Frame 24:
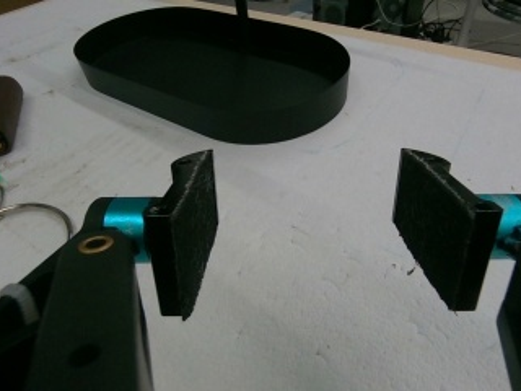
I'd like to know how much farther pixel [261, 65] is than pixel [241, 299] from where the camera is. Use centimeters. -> 18.0 cm
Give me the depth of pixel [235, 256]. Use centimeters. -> 20.2 cm
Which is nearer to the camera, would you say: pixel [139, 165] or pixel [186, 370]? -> pixel [186, 370]
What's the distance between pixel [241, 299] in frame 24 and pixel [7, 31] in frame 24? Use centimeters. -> 54.5 cm
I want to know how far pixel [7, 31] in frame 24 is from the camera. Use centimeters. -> 50.4 cm
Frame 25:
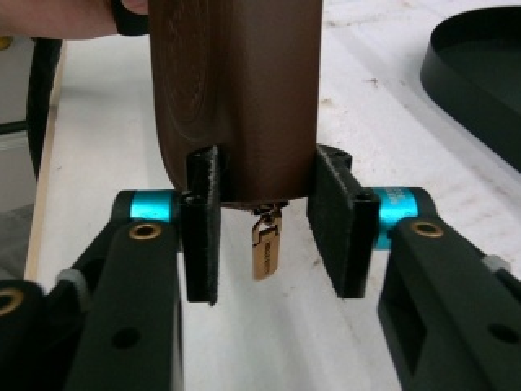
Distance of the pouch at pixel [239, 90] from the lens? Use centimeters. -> 9.4 cm
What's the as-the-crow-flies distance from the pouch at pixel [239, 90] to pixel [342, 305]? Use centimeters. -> 11.4 cm
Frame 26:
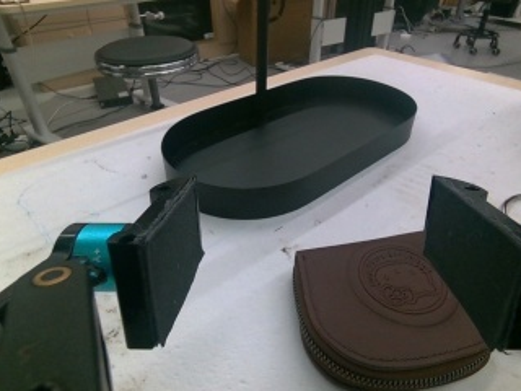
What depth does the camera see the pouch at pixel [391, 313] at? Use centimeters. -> 17.5 cm
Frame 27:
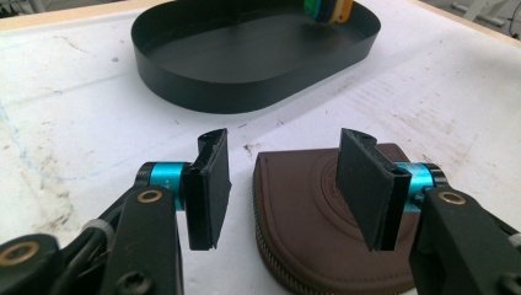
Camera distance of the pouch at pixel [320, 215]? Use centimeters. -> 13.6 cm
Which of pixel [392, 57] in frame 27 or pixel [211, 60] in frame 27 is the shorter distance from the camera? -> pixel [211, 60] in frame 27
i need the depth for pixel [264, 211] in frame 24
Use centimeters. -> 22.4 cm
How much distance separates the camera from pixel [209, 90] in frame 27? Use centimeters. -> 19.7 cm
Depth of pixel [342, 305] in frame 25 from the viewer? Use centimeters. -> 16.5 cm
